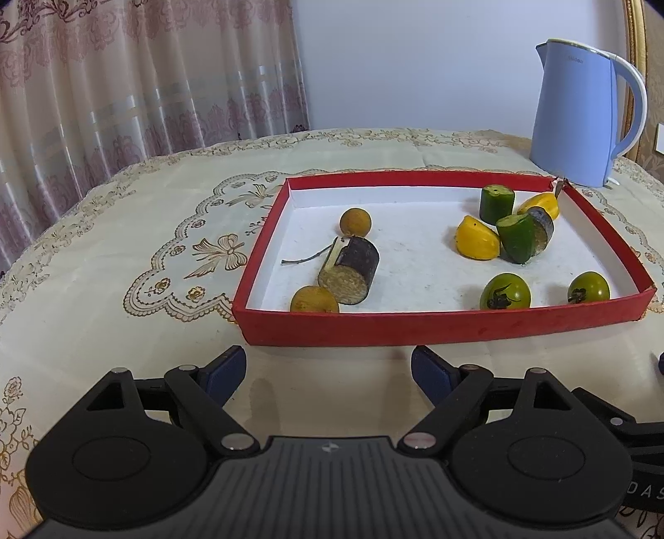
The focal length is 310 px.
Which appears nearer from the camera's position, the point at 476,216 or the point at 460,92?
the point at 476,216

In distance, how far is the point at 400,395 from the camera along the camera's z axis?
0.155 metres

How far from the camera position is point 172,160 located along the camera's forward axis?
0.563 meters

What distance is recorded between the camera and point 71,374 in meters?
0.171

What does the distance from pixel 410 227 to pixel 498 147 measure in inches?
13.88

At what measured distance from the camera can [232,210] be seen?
0.344 m

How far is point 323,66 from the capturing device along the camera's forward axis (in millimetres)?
1076

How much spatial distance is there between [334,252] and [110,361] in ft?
0.611

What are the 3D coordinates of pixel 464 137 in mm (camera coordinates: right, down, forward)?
(259, -264, 515)

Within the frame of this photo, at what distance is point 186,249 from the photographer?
0.289 metres

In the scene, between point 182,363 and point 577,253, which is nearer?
point 182,363

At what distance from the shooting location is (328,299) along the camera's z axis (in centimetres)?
18.2

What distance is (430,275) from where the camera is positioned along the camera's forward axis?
0.224m

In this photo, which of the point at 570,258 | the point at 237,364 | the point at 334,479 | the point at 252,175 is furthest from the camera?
the point at 252,175

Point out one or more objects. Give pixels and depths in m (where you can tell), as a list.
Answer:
- red tray [436,327]: 0.162 m
- blue kettle [581,112]

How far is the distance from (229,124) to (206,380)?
1075mm

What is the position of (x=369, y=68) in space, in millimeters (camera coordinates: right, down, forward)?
(157, -812, 1017)

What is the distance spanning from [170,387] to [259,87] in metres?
1.264
